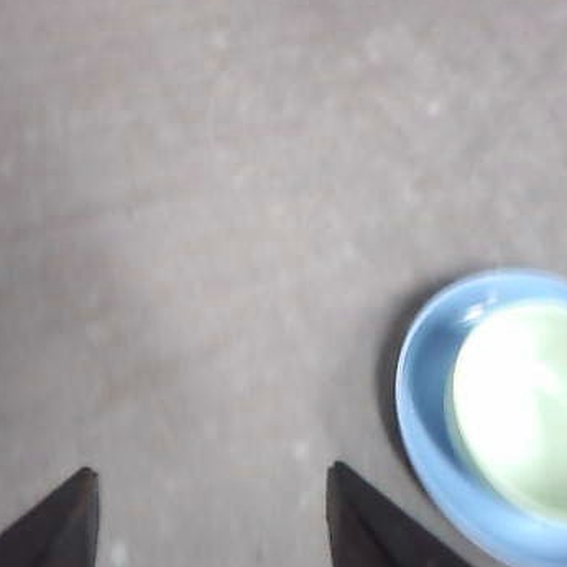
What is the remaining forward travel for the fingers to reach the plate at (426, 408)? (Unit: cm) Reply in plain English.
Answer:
To be level with the plate at (426, 408), the gripper must still advance 33.1 cm.
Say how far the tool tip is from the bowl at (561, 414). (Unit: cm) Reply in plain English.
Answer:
Measured from the fingertips, the bowl at (561, 414) is 44.7 cm away.
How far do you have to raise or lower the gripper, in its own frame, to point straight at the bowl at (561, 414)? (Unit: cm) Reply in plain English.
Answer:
The TCP, moving up or down in the gripper's frame to center on the bowl at (561, 414), needs to go 17.2 cm down.
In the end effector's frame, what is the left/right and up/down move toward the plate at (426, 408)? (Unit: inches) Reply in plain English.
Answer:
Aligning the claw with the plate at (426, 408) in the gripper frame takes 5.4 in to the right and 6.4 in down.
